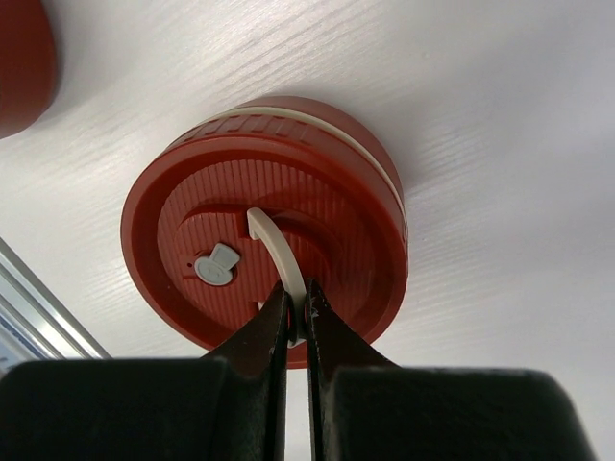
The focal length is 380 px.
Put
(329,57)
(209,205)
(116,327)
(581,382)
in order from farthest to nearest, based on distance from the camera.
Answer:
(116,327), (581,382), (329,57), (209,205)

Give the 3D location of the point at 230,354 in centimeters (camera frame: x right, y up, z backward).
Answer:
(-1.6, -2.5, -7.7)

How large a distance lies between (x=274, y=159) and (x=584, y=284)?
0.179 meters

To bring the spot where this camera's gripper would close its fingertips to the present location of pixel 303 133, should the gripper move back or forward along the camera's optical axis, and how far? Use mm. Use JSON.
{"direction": "back", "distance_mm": 24}

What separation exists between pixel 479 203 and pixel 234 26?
0.141 metres

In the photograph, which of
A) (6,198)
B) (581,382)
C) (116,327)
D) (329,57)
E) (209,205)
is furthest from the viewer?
(116,327)

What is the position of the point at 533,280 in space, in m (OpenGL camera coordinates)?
(0.121, -0.025, -0.200)

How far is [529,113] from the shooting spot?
16.0cm

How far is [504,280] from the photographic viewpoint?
8.01 inches

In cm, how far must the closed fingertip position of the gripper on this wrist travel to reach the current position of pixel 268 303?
3.6

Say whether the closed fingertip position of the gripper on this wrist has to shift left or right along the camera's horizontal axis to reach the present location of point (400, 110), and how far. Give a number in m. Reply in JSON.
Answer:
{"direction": "right", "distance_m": 0.046}

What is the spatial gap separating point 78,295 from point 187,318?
0.551ft

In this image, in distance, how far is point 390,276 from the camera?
0.455ft

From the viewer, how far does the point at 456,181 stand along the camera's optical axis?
0.596 feet

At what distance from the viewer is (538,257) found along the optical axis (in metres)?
0.193

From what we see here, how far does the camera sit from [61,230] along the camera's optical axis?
255 mm

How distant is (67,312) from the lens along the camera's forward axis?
30.0cm

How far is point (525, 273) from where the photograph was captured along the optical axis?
19.9 cm

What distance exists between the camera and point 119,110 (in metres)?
0.200

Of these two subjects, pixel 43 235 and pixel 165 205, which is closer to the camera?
pixel 165 205

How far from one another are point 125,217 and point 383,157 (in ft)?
0.355

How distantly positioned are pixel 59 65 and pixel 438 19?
187mm

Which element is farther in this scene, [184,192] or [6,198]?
[6,198]

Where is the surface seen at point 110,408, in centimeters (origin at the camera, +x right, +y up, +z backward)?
(-1.7, -1.5, -3.2)

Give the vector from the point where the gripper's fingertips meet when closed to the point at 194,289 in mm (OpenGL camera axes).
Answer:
(-45, -4, -13)

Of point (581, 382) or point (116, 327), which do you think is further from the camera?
point (116, 327)
